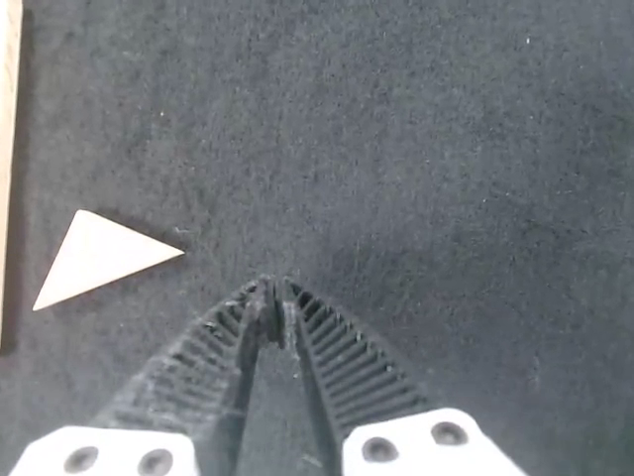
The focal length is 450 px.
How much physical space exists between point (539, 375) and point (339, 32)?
0.15 metres

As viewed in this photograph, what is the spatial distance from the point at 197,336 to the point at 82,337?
7.3 cm

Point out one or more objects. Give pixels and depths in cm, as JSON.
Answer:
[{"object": "tan triangle", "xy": [97, 257], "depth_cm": 14.7}]

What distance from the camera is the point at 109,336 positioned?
0.502ft

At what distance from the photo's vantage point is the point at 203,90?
0.16m

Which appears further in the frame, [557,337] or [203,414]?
[557,337]

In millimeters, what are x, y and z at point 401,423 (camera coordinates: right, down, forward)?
(16, 33, 78)

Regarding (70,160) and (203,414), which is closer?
(203,414)

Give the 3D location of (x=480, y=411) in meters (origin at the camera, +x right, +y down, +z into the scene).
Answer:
(0.062, 0.065, 0.164)

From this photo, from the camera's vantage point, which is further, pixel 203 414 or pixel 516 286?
pixel 516 286

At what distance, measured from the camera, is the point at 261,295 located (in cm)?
12.1

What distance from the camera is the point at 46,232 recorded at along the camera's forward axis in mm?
154

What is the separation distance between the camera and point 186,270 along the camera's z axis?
15.7 cm

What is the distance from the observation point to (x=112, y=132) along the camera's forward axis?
6.22 inches

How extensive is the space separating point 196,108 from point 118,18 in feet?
0.14

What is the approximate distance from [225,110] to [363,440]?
0.404 ft

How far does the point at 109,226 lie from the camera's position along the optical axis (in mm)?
148

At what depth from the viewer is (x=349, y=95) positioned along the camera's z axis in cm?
16.6
